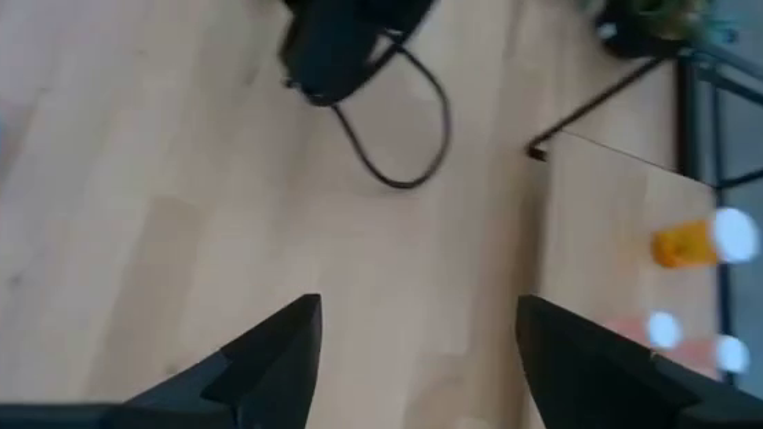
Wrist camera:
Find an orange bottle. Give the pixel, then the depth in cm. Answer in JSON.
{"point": [699, 244], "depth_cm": 38.8}
